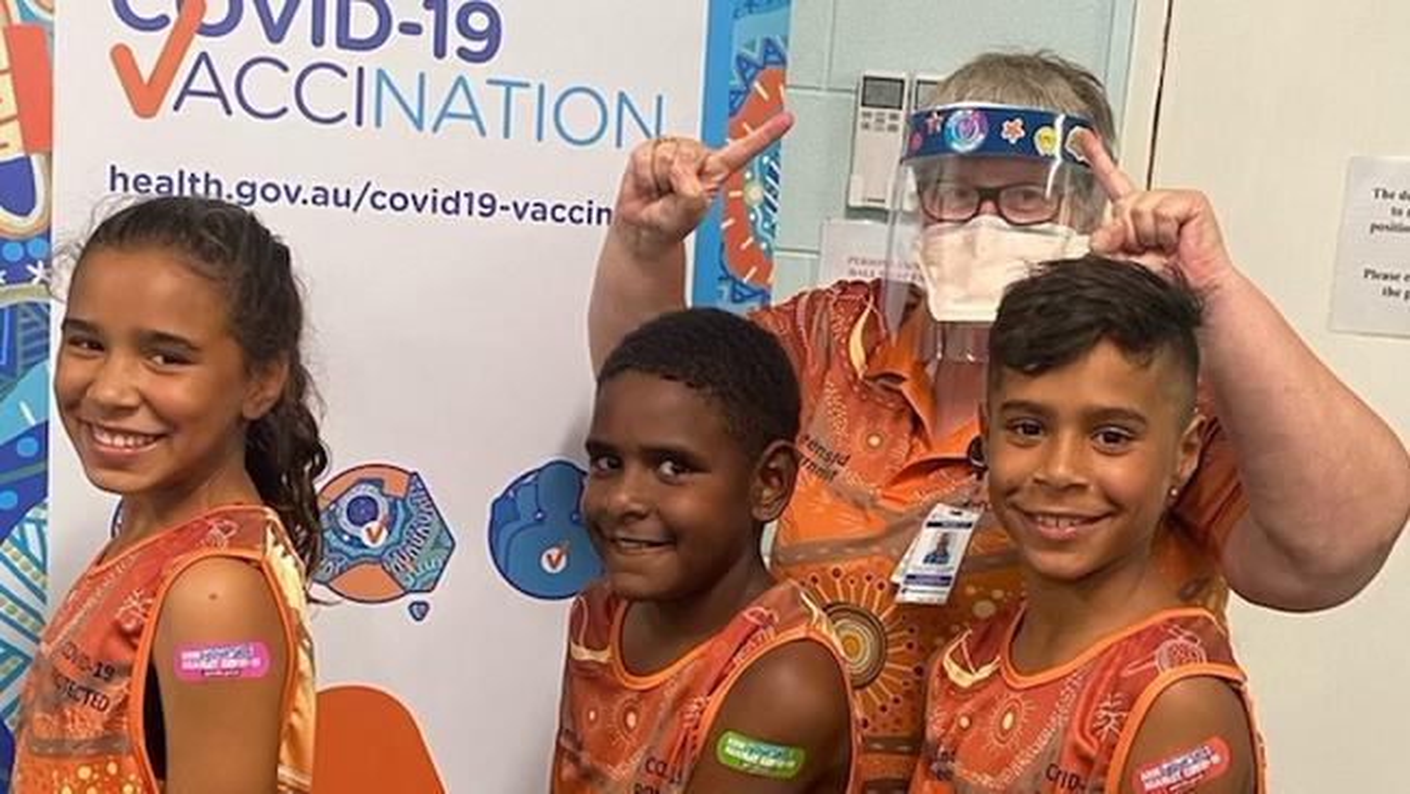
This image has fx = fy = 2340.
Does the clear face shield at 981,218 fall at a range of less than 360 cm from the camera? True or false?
true
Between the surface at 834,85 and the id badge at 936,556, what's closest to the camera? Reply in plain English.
The id badge at 936,556 is closer.
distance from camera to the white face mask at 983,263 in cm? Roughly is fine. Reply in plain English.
The depth is 215 cm.
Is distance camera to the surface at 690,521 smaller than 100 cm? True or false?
false
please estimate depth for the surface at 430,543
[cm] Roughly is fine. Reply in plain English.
Roughly 237 cm.
